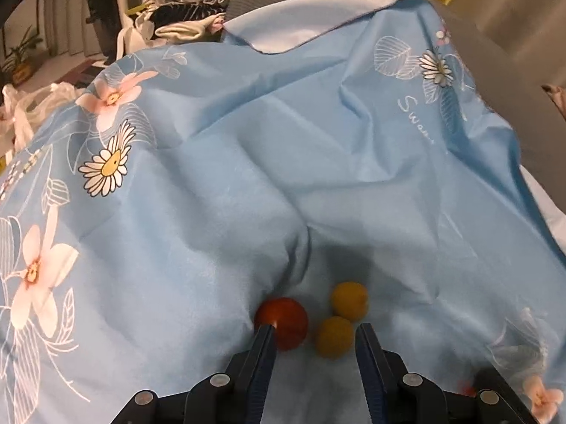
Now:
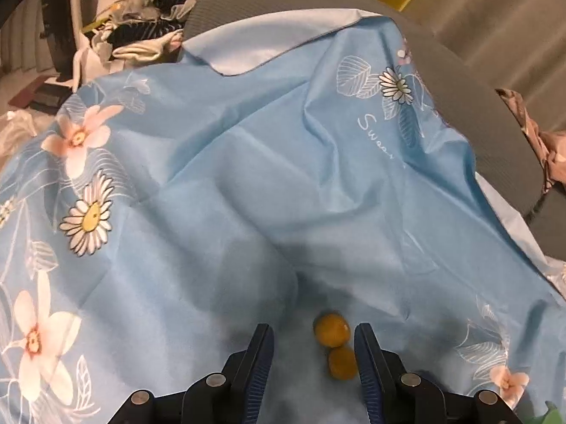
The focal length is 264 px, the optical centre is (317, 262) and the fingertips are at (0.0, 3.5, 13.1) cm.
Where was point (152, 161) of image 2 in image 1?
[178, 117]
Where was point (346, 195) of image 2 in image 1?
[378, 167]
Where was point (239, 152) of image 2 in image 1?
[269, 117]
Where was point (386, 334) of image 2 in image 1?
[410, 317]
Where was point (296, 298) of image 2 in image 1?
[311, 259]
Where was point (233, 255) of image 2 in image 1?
[247, 208]
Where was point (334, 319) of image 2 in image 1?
[352, 289]
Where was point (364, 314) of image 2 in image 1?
[387, 286]
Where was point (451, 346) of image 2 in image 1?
[483, 343]
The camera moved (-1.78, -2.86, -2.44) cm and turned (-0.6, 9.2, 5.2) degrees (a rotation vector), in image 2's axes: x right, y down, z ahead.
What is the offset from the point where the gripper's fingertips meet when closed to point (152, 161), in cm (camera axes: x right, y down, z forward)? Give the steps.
In image 1: (178, 117)
Lens distortion: too large to triangulate
Depth ≈ 18.3 cm
Right of the camera ≈ -14.2 cm
Down from the camera ≈ -8.6 cm
From the fingertips = (right, down, depth) − fingertips = (-14.2, -8.6, 18.3) − (0.0, 3.5, 13.1) = (-14.2, -12.1, 5.2) cm
Between the fingers? no
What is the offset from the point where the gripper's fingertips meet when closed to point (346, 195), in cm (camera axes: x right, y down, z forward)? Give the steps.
In image 1: (378, 167)
Lens distortion: too large to triangulate
Depth ≈ 26.4 cm
Right of the camera = (x − centre x) × depth ÷ focal length = (346 − 317) × 26.4 ÷ 264 = 2.9 cm
Down from the camera = (y − centre y) × depth ÷ focal length = (195 − 262) × 26.4 ÷ 264 = -6.7 cm
From the fingertips = (right, down, depth) − fingertips = (2.9, -6.7, 26.4) − (0.0, 3.5, 13.1) = (2.9, -10.2, 13.3) cm
Between the fingers? no
